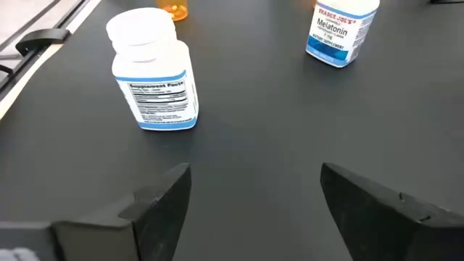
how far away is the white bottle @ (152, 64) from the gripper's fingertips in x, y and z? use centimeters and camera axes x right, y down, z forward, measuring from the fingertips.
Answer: (-6.1, -6.1, 3.9)
